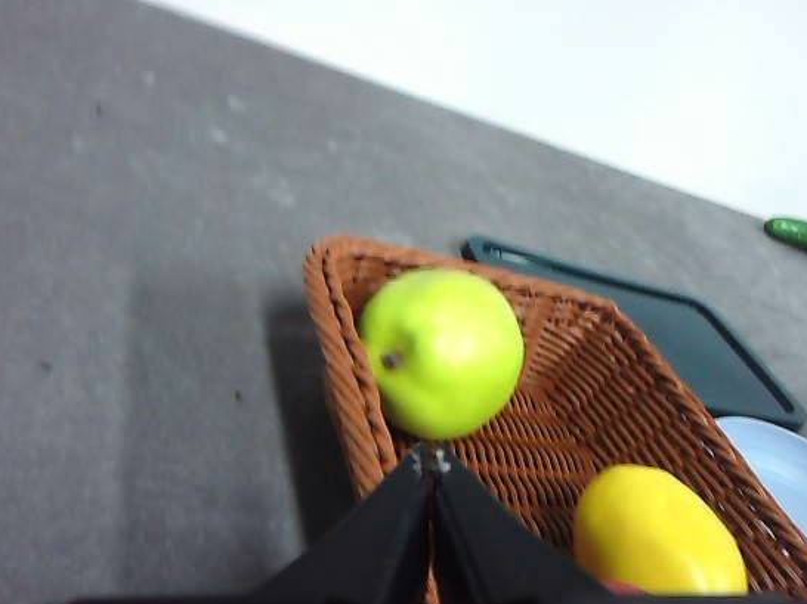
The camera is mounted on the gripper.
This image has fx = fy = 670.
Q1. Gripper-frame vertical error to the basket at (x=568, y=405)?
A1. 3.9 in down

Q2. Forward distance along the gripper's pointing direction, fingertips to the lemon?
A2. 3.3 in

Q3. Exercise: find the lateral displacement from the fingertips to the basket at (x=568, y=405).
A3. 3.0 in to the right

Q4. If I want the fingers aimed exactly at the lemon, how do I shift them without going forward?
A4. 3.2 in to the right and 3.1 in down

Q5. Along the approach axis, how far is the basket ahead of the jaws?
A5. 8.8 in

